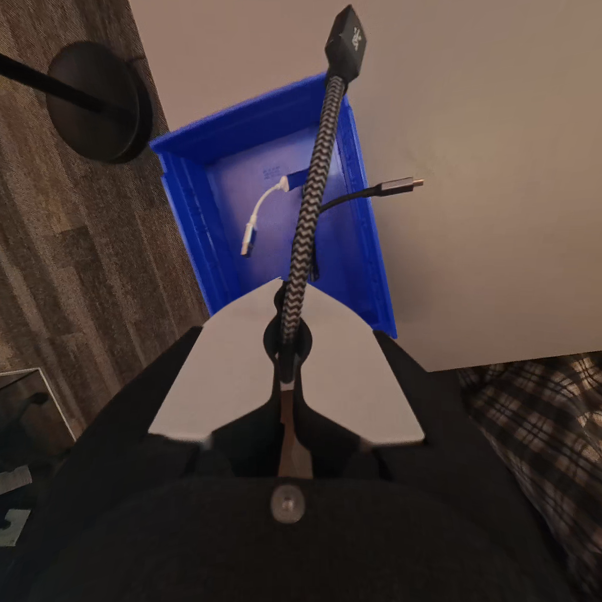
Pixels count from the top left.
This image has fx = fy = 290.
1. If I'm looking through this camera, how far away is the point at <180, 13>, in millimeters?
356 mm
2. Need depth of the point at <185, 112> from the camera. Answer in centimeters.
38.8 cm
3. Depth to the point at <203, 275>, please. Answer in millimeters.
351 mm
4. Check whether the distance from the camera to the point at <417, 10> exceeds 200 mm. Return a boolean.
True
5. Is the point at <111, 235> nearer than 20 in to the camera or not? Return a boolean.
False
